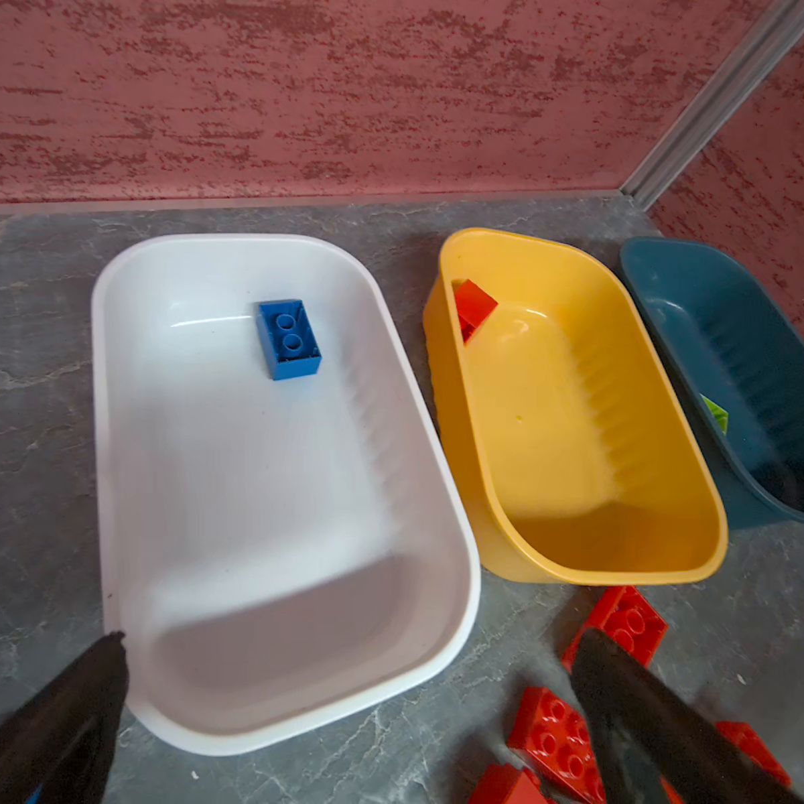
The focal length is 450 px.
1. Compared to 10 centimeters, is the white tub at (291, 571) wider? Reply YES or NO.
YES
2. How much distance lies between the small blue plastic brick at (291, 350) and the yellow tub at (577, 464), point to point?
I get 23.1 centimeters.
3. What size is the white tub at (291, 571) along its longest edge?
It measures roughly 24.5 centimeters.
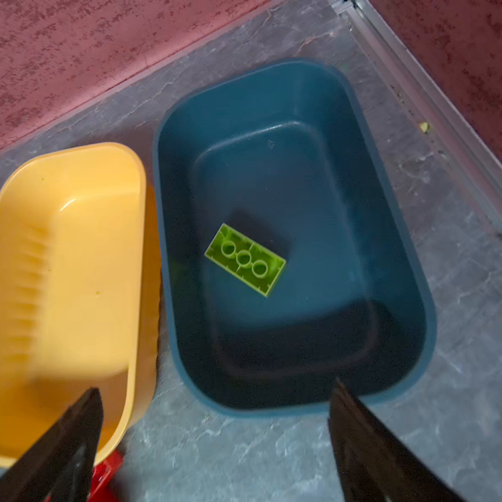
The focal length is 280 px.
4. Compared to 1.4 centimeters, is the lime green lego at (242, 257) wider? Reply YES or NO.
YES
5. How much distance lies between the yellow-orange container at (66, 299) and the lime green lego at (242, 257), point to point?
I get 19.3 centimeters.
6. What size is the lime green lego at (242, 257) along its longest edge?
It measures roughly 6.5 centimeters.
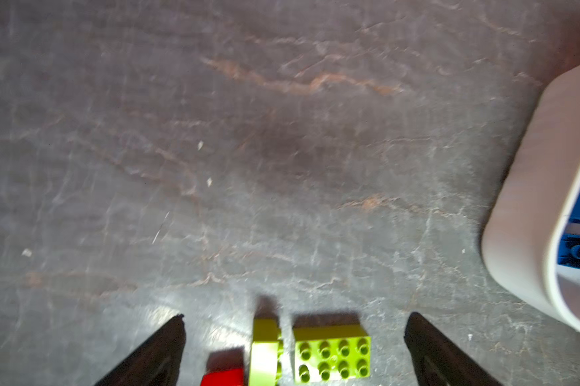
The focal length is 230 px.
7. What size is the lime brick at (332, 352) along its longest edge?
It measures roughly 6.2 centimeters.
